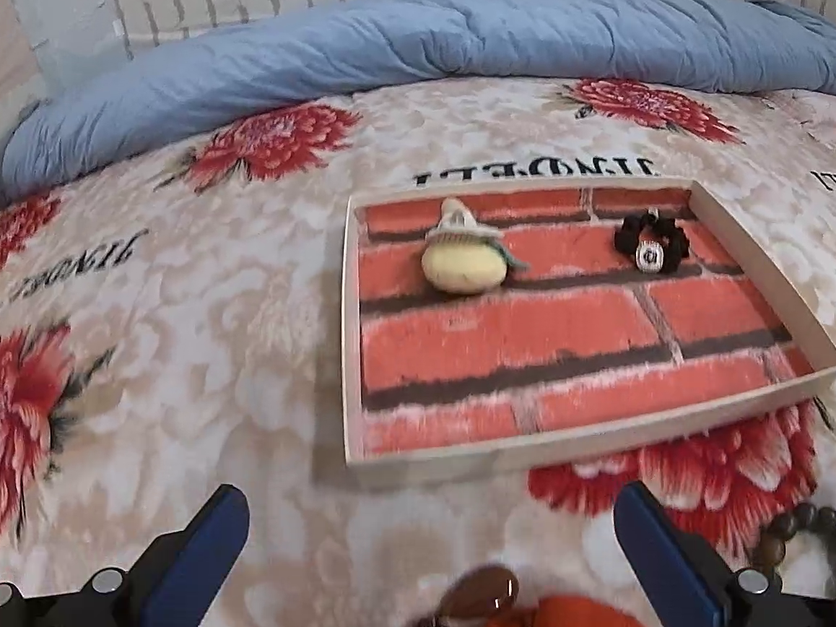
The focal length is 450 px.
Q: Looking at the plush charm seen at (466, 256), how wide is it? Answer in a sentence.
A: That'd be about 5.8 cm.
Q: Which sits in front relative to the camera, the brick-patterned box seen at (587, 355) or the floral blanket seen at (133, 342)? Answer in a sentence.
A: I'd say the brick-patterned box.
